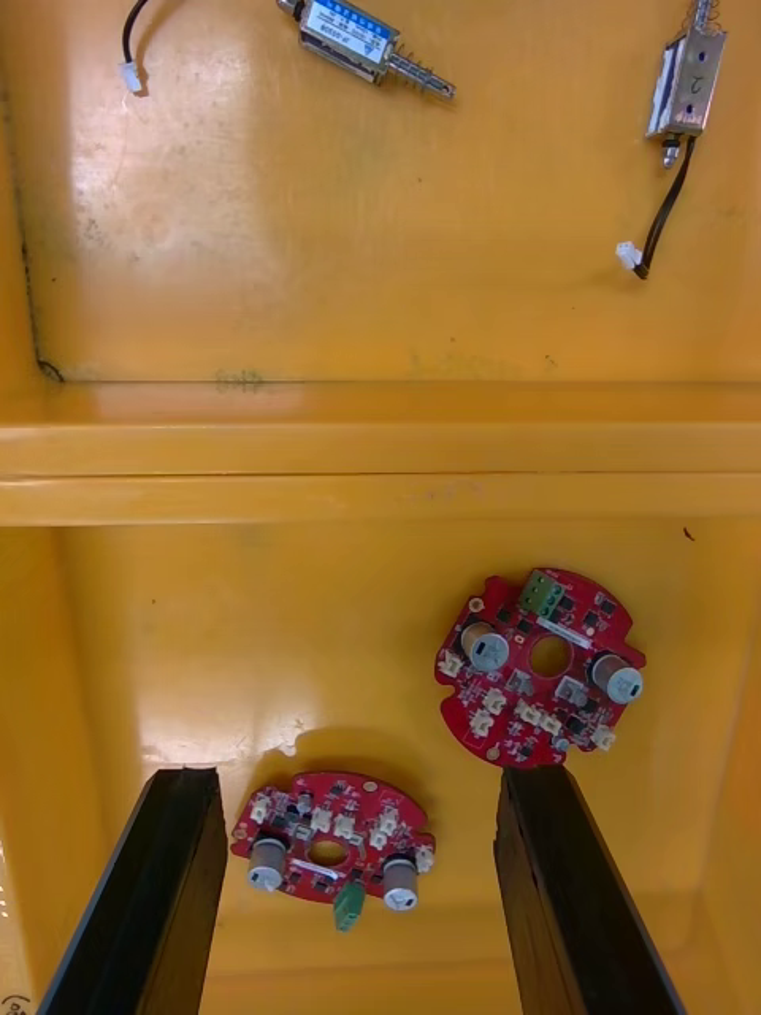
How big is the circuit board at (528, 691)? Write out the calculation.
Physical span: about 9.1 cm
Opposite edges: (491, 761), (589, 580)
Span in the image = sqrt((589 - 491)^2 + (761 - 580)^2) = 206 px
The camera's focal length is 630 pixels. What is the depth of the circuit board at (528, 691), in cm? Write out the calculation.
Distance from the camera = focal length * physical span / span in the image = 630 * 9.1 / 206 = 27.8 cm
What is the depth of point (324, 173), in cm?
21.9
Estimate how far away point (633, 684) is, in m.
0.257
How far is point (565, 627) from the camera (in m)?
0.267
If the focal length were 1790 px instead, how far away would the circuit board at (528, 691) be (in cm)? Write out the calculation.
Distance from the camera = focal length * physical span / span in the image = 1790 * 9.1 / 206 = 79.1 cm
